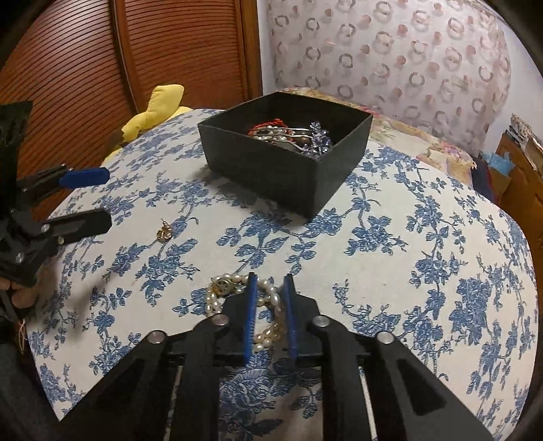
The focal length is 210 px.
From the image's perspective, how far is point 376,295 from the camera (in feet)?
0.394

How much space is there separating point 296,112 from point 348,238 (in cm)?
17.4

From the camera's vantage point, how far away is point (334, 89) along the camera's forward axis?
5.244 ft

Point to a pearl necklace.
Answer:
(275,299)

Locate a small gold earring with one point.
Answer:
(164,233)

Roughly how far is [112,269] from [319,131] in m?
0.235

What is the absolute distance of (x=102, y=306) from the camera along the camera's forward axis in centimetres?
12.1

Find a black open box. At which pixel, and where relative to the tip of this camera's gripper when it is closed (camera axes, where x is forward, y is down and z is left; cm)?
(281, 166), offset (1.2, -8.0, -0.7)

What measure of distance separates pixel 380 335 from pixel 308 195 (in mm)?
104

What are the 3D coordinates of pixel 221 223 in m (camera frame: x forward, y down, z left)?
(0.168, -0.005, 0.040)

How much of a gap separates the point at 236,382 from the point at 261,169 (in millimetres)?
148

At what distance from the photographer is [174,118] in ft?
1.187

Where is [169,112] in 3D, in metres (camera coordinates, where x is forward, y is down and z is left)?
(0.531, -0.367, 0.319)

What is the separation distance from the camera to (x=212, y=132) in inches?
6.50

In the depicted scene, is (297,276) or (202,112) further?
(202,112)

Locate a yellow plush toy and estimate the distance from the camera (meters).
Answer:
(152,112), 0.482 meters

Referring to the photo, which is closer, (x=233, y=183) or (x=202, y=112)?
(x=233, y=183)

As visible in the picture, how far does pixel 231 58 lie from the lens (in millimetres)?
882

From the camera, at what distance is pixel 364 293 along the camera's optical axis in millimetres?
122

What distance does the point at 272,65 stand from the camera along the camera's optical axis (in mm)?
1706

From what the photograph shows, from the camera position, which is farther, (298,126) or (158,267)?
(298,126)
